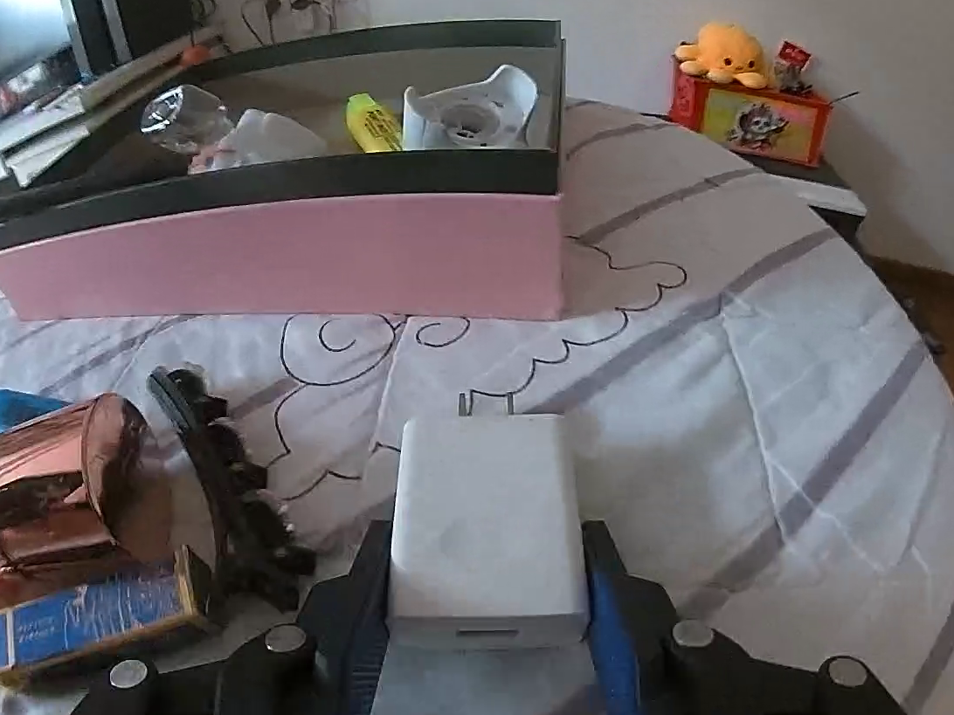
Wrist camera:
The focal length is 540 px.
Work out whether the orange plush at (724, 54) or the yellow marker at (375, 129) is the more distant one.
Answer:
orange plush
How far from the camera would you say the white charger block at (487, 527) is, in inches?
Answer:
4
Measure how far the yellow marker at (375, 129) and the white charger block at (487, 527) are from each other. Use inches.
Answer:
9
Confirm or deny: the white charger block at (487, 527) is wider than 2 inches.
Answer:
no
